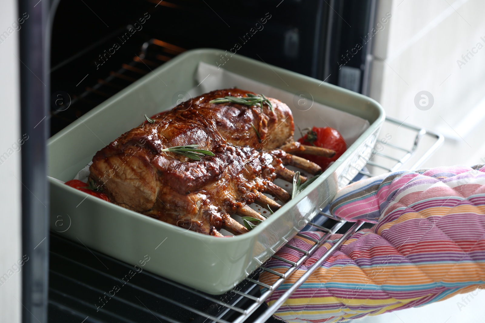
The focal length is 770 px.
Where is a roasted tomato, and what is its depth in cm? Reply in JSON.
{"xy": [324, 142], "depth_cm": 86.5}
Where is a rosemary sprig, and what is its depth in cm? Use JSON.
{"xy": [246, 100], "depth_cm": 82.7}
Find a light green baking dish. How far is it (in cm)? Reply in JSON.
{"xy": [173, 240], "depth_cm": 66.6}
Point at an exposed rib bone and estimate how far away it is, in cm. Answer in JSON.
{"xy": [307, 149], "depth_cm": 85.4}
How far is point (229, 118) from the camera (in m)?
0.801
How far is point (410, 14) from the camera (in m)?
1.018
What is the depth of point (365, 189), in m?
0.789
